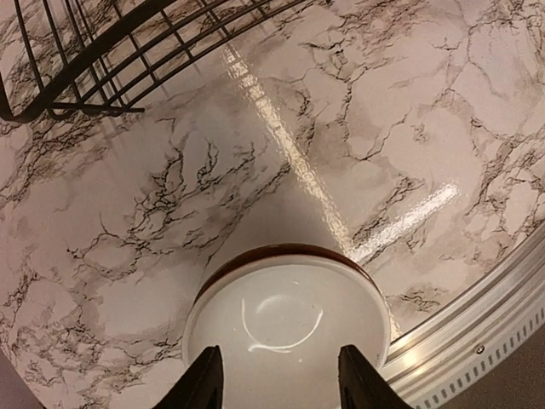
The camera is separated from the surface at (522,233) by 0.212 meters.
The camera is separated from the surface at (308,145) by 0.205 meters.
The camera is separated from the surface at (70,20) by 0.190 meters.
The camera is separated from the surface at (71,393) by 0.243 meters.
The camera is separated from the surface at (465,397) by 0.236 meters.
The camera is separated from the surface at (392,212) by 0.211 meters.
The depth of the surface at (27,243) is 0.219 meters.
